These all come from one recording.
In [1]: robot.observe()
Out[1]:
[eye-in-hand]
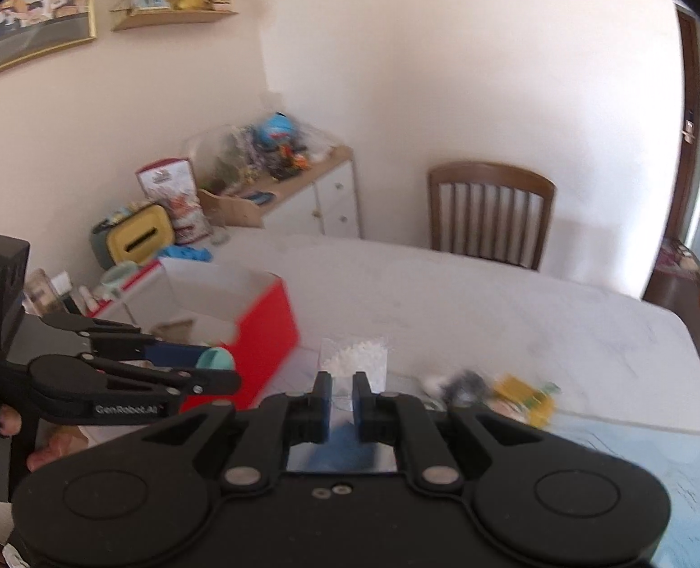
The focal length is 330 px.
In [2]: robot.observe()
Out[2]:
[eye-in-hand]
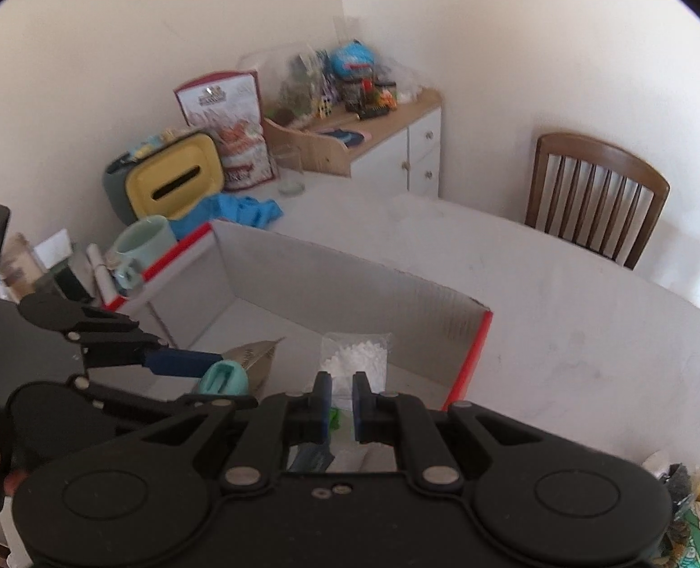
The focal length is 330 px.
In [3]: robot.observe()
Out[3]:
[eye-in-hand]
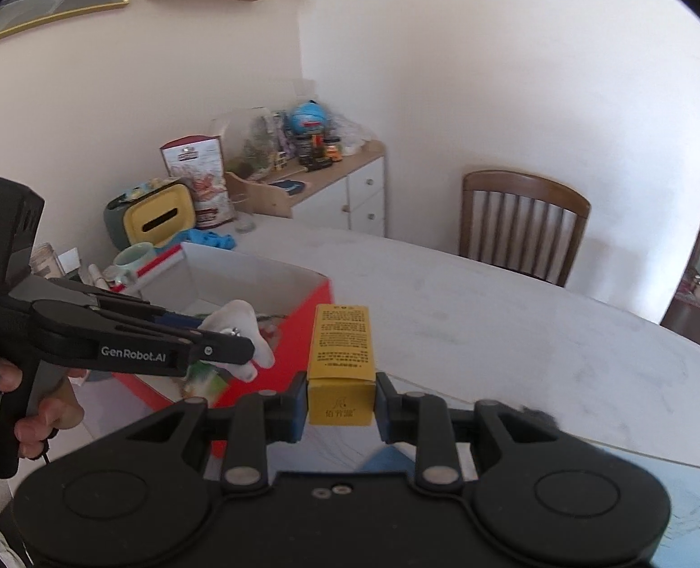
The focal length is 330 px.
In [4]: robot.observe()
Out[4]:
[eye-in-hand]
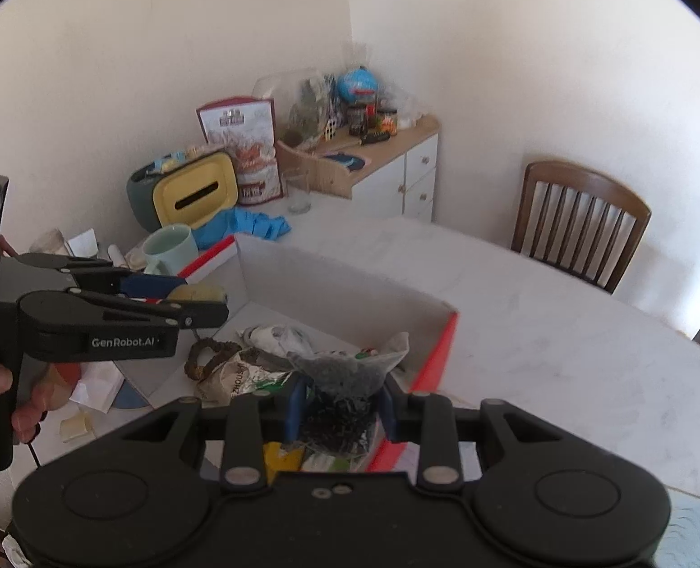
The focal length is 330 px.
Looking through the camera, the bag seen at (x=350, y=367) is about 12.5 cm away.
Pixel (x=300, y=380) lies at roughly 12.1 cm from the camera.
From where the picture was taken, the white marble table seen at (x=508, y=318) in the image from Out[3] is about 46.7 cm away.
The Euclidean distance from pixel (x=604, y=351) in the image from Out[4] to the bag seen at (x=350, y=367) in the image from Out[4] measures 43.0 cm.
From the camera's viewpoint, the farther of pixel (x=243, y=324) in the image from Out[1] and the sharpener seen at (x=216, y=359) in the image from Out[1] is pixel (x=243, y=324) in the image from Out[1].
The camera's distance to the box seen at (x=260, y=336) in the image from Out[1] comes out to 39.4 cm.
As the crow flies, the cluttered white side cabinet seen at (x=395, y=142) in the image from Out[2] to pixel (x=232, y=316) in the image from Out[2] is 60.7 cm.
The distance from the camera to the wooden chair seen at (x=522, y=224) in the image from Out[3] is 107.5 cm.
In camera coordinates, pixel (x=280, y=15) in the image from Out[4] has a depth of 73.6 cm.
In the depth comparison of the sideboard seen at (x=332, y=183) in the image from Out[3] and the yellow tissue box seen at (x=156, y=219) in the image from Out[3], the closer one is the yellow tissue box.
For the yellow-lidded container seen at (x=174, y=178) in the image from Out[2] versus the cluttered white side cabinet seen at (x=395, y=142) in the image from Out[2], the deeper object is the cluttered white side cabinet.
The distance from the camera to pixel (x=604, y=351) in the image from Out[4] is 36.1 cm.
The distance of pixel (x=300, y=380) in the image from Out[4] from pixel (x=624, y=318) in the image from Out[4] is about 53.5 cm.
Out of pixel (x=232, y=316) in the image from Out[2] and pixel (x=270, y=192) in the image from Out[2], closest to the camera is pixel (x=232, y=316) in the image from Out[2].
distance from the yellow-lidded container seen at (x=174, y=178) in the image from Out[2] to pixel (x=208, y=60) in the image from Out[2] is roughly 38.2 cm
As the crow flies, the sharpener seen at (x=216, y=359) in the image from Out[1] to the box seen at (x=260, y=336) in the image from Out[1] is 16.3 cm.
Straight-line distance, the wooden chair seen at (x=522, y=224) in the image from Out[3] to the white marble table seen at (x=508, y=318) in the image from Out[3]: 76.3 cm.
